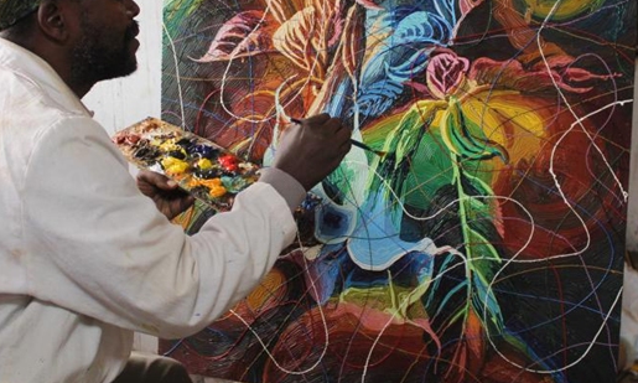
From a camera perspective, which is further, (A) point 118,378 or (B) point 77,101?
(A) point 118,378

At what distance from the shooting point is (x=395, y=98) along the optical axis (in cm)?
206

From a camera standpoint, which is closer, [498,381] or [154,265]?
[154,265]

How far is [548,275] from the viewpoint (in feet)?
6.58

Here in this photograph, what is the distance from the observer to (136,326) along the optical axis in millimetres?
1573

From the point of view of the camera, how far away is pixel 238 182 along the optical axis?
206 centimetres

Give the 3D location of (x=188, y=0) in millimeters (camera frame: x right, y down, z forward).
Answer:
(-277, -406, 2209)

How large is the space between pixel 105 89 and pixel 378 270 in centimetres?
102

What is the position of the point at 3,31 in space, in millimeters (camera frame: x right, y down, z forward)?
(-501, -254, 1642)

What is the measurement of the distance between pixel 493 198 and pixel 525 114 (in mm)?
175

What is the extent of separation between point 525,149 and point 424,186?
0.21 m

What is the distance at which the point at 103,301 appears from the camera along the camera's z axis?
1.51m

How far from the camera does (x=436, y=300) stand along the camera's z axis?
208cm

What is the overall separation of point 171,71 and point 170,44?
59 mm

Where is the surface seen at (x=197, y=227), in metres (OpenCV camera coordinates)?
(-0.26, 0.08, 2.26)

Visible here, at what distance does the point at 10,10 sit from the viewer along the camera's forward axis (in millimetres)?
1605

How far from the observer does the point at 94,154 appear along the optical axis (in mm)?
1499

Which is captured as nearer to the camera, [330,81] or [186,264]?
[186,264]

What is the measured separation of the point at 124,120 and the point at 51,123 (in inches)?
50.5

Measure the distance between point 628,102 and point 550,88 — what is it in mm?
142

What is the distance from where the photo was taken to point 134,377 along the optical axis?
209 cm
